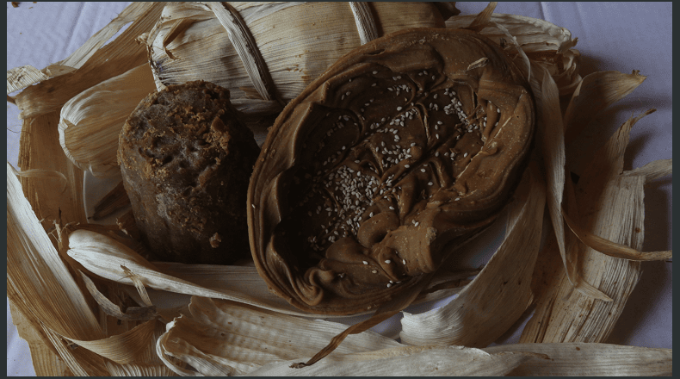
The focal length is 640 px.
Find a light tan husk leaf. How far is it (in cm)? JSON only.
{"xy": [595, 264], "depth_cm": 26.4}
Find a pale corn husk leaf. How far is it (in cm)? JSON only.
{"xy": [491, 361], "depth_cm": 24.1}
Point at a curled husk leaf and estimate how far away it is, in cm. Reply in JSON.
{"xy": [532, 44], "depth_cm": 30.2}
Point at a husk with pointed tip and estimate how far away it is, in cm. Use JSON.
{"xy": [188, 277], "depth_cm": 26.7}
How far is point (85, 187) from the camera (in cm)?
28.9
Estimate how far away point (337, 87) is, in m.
0.252
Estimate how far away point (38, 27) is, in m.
0.328
